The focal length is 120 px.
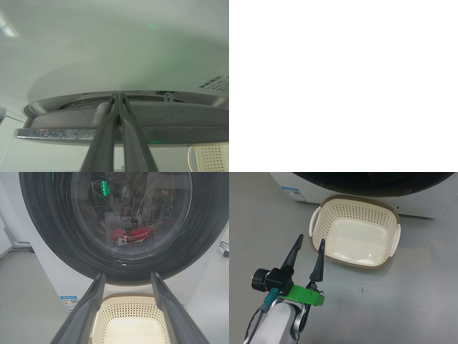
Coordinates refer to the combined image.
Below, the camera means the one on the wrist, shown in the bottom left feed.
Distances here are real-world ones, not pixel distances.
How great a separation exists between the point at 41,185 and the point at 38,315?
0.455 meters

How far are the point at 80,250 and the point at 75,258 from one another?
0.084 feet

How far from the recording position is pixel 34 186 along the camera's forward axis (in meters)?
0.236

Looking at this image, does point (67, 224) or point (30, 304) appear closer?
point (67, 224)

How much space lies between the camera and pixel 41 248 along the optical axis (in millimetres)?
356

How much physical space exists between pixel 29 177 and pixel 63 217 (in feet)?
0.306

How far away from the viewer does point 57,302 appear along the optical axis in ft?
1.689

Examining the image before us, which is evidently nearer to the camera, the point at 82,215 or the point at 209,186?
the point at 209,186

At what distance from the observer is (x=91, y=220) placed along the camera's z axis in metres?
0.352

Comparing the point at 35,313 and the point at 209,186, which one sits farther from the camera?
the point at 35,313

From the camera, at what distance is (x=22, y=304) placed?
1.626 feet

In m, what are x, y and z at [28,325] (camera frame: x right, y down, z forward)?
(-0.317, 0.248, 0.432)

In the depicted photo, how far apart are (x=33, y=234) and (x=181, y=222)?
0.401m

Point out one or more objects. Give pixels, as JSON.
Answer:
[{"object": "door glass", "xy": [107, 243]}, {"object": "red clothes", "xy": [138, 233]}, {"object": "caster", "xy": [226, 253]}]

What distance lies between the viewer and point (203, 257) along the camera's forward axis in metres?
0.353

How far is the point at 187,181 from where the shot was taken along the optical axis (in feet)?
0.854

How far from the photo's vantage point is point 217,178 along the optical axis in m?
0.217

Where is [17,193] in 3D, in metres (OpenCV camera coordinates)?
(-0.212, -0.141, 0.270)
